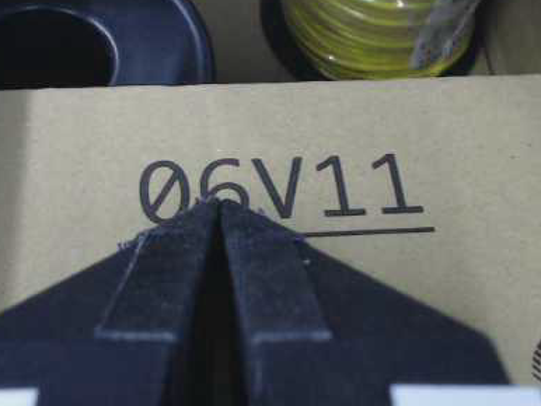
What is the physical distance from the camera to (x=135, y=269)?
11.7cm

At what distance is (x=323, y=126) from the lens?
0.620ft

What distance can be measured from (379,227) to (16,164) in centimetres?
7.2

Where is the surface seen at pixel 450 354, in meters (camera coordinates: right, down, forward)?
(0.018, 0.015, 0.092)

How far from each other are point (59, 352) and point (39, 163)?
0.307 feet

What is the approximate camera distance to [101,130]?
0.184 meters

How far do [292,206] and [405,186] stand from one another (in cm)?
2.4

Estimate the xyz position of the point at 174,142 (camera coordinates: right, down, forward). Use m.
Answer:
(-0.019, -0.012, 0.184)

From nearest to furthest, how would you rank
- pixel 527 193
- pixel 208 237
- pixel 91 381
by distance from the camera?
pixel 91 381 → pixel 208 237 → pixel 527 193

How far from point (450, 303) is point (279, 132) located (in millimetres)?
49

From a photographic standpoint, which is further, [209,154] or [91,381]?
[209,154]

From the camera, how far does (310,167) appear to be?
0.183 metres

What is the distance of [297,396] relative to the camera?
0.084 m

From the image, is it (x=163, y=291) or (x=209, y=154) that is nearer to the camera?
(x=163, y=291)

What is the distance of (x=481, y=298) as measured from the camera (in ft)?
0.561

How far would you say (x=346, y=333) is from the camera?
0.096 m

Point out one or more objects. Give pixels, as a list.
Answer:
- black spool (38, 37)

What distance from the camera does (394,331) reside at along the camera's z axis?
0.098m
